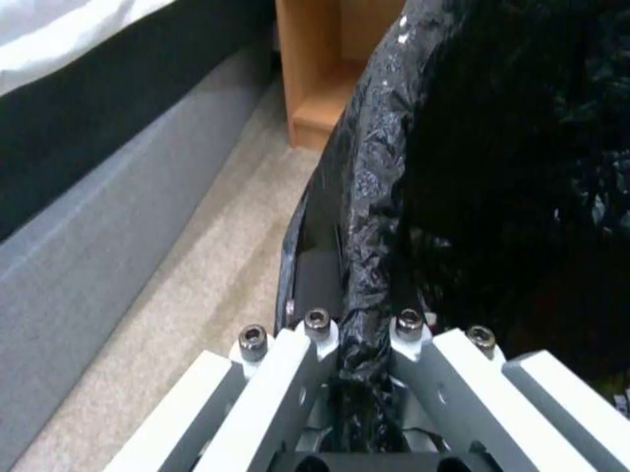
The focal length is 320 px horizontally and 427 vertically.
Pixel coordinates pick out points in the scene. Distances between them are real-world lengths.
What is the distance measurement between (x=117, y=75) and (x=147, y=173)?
0.133 metres

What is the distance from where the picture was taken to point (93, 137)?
46.1 centimetres

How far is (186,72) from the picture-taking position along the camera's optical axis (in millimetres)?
595

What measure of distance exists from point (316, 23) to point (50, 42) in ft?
1.896

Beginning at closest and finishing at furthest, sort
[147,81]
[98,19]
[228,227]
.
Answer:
[98,19], [147,81], [228,227]

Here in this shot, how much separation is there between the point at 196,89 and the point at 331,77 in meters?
0.378

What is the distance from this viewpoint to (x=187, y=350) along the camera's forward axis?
509 mm

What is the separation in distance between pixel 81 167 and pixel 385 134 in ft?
1.671

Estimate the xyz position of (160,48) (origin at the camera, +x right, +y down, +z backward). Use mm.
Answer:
(-254, -231, -515)

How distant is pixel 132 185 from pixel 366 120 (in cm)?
53.1

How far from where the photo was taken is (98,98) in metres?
0.448

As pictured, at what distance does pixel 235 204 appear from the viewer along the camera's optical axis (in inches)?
27.76

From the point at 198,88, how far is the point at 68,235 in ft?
1.089

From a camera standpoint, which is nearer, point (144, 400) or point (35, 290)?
point (35, 290)

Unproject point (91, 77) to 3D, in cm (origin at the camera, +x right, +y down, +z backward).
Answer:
(-30.3, -16.3, -42.6)

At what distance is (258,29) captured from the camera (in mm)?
776

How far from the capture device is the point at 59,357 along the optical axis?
1.495 ft

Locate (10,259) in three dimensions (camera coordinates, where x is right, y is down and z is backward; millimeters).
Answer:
(-378, 18, -391)

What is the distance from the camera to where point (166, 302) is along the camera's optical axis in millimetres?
566

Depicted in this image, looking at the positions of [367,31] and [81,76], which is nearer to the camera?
[81,76]

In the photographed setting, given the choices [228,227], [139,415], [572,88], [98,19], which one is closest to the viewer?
[572,88]

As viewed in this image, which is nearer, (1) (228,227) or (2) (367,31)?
(1) (228,227)

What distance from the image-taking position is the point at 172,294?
57.5 centimetres
